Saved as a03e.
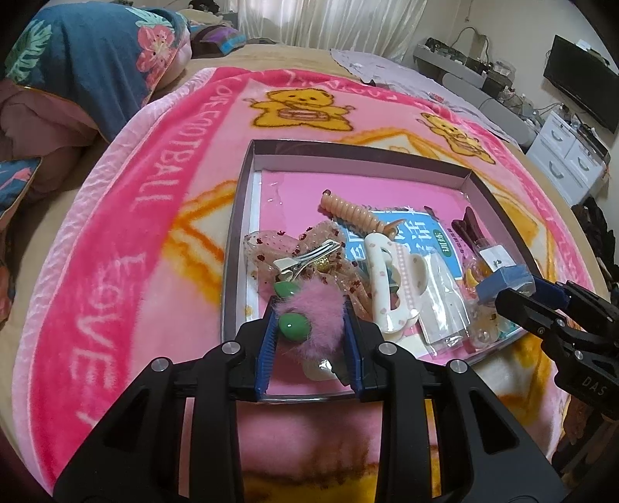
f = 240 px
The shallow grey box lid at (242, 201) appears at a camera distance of 182 mm.
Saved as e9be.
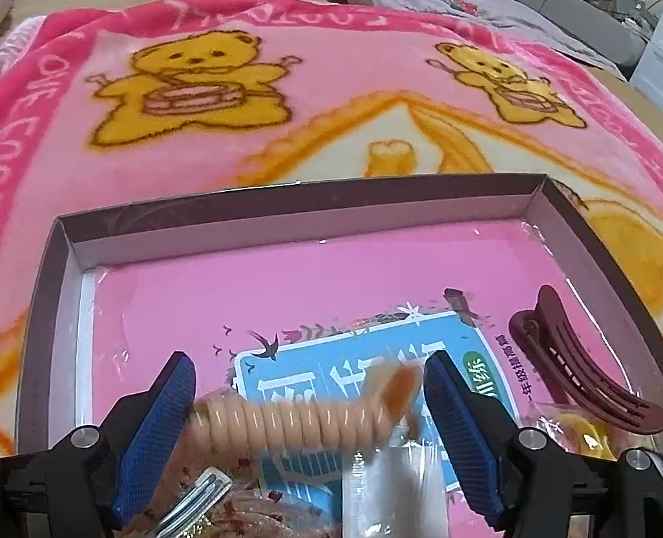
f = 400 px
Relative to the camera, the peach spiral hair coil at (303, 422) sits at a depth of 118 mm.
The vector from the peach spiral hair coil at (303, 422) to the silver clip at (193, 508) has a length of 46 mm.
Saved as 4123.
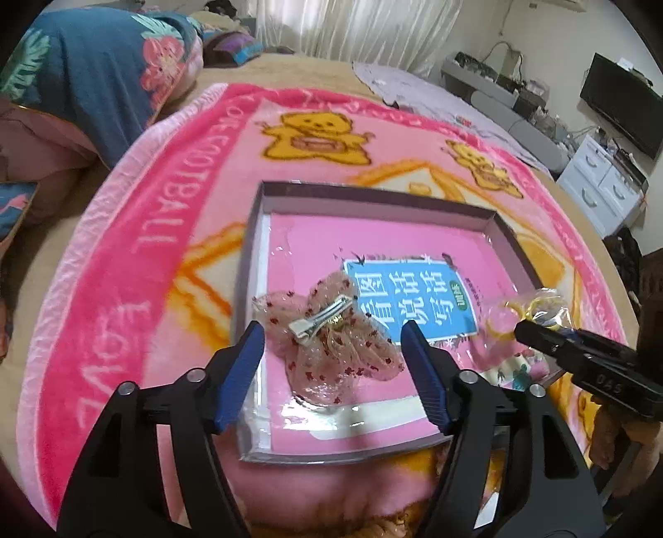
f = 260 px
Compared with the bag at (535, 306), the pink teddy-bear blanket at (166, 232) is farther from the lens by 50 mm.
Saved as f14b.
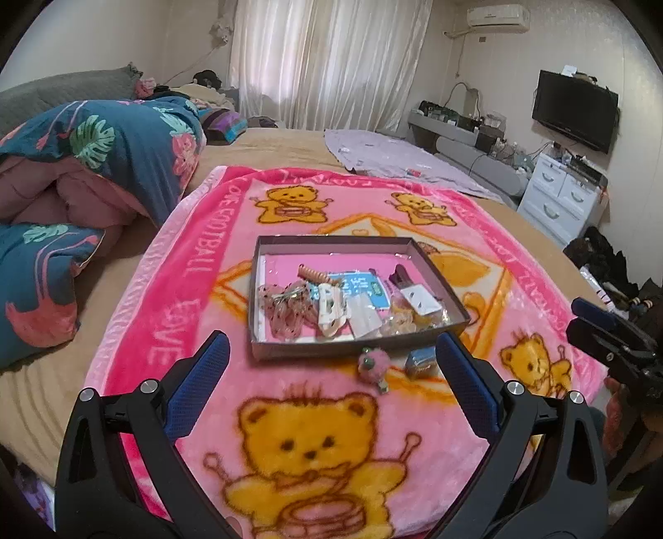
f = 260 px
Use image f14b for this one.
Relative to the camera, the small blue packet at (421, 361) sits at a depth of 279 mm.
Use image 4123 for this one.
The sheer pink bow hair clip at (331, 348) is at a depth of 147 mm.
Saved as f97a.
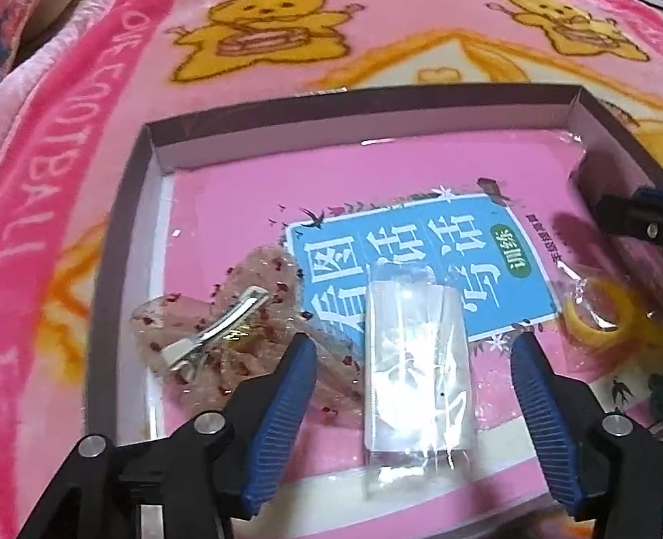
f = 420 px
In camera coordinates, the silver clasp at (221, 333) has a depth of 151 mm.
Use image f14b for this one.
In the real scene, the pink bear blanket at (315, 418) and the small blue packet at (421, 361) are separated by 141 mm, point to point.
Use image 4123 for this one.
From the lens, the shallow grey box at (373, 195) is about 259 mm away.
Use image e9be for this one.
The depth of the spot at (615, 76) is 697 mm.
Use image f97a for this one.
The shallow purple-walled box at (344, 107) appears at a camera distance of 242 mm.
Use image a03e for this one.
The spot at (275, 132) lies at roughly 308 mm from the camera.
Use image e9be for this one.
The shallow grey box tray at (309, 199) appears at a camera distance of 204 mm.
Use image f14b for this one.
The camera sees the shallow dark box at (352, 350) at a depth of 297 mm.
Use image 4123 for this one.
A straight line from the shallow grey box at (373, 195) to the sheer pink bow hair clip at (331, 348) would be 172 mm long.
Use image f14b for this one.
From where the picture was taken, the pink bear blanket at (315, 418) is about 233 mm away.
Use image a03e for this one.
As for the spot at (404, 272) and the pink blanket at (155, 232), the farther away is the pink blanket at (155, 232).
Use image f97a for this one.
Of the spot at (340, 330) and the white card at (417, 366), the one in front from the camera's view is the white card at (417, 366).
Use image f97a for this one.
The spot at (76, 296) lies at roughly 203 mm from the camera.
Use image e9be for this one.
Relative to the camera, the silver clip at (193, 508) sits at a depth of 103 mm.
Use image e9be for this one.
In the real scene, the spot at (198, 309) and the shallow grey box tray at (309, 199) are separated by 79 mm, point to point.
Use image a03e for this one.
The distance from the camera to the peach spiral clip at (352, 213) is 205 mm.
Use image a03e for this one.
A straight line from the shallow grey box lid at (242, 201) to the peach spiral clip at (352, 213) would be 94 mm long.
